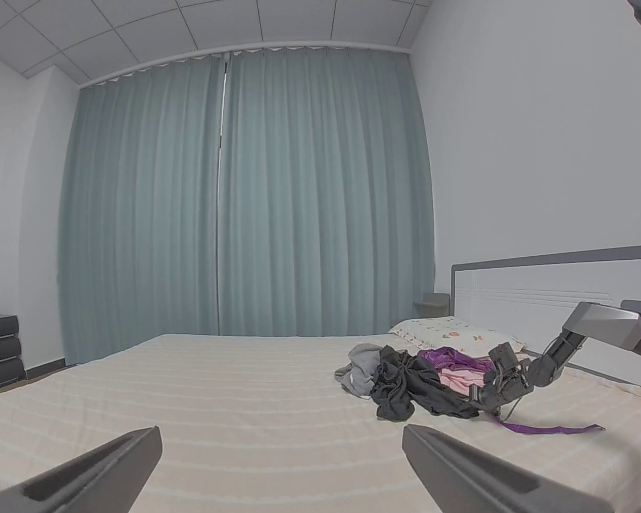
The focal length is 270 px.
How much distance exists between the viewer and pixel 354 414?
1.965 feet

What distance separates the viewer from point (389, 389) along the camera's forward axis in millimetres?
708

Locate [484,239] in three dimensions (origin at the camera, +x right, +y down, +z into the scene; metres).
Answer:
(0.966, -0.121, 1.490)

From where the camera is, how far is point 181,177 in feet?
6.456

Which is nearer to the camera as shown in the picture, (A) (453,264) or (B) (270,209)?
(A) (453,264)

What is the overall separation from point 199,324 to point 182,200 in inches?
39.05

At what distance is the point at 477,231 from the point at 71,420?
2024 millimetres

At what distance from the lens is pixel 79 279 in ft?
5.885

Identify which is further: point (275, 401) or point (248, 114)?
point (248, 114)

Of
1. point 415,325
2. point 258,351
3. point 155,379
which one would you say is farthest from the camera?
point 415,325

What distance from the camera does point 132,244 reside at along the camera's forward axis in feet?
6.146

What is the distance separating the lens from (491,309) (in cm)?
134.4

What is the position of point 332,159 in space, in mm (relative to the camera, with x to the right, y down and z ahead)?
(106, -763, 2095)

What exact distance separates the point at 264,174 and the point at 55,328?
2.355m

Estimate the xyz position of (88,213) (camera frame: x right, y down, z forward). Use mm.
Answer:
(-2026, -466, 1861)

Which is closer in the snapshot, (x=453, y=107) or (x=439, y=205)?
(x=453, y=107)

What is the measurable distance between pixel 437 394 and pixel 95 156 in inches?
118.28

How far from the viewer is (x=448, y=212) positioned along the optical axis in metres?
1.902

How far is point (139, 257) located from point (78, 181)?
3.526ft

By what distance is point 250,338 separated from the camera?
156.4cm

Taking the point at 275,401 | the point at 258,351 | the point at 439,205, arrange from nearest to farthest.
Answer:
the point at 275,401 → the point at 258,351 → the point at 439,205

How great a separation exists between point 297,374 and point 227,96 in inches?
89.49

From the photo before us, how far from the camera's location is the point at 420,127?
219.0 cm
